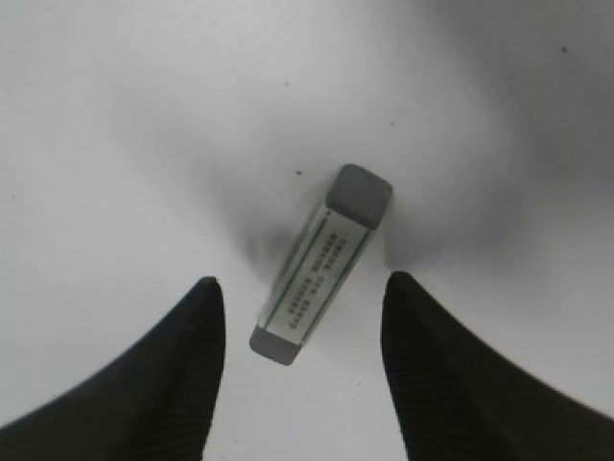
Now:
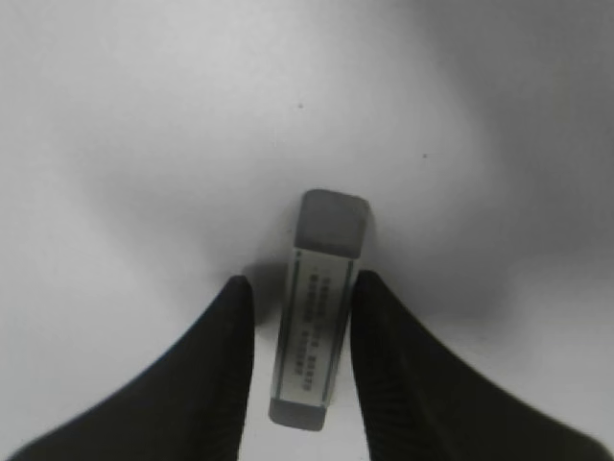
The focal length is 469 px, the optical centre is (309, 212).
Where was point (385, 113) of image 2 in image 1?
[354, 87]
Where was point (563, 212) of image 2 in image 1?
[507, 166]
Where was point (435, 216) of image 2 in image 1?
[400, 174]
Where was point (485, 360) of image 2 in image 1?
[452, 300]
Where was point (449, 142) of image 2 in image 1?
[408, 110]
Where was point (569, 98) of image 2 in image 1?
[503, 68]
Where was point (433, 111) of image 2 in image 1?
[393, 84]
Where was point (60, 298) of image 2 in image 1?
[89, 258]
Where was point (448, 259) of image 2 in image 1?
[414, 211]
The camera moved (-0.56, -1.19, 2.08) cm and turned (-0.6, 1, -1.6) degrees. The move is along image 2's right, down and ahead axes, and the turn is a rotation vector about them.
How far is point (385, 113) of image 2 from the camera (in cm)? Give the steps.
Match in image 1: (354, 87)
Lens distortion: small
With the camera's turn undone = (354, 87) rotated by (0.6, -1, 1.6) degrees = (349, 83)
Parallax in x = 349 - 385 = -36 px
Pixels from centre = 349 - 309 = 40 px
Depth = (focal length · move right - pixels from centre · move ahead) / parallax = (469 · (-0.56) - 40 · 2.08) / (-36) = (-262.64 - 83.2) / (-36) = -345.84 / (-36) = 9.6 cm
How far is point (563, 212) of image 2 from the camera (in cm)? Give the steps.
Match in image 1: (507, 166)
Lens distortion: small
With the camera's turn undone = (507, 166) rotated by (0.6, -1, 1.6) degrees = (499, 167)
Parallax in x = 499 - 563 = -64 px
Pixels from centre = 499 - 309 = 190 px
Depth = (focal length · move right - pixels from centre · move ahead) / parallax = (469 · (-0.56) - 190 · 2.08) / (-64) = (-262.64 - 395.2) / (-64) = -657.84 / (-64) = 10.3 cm
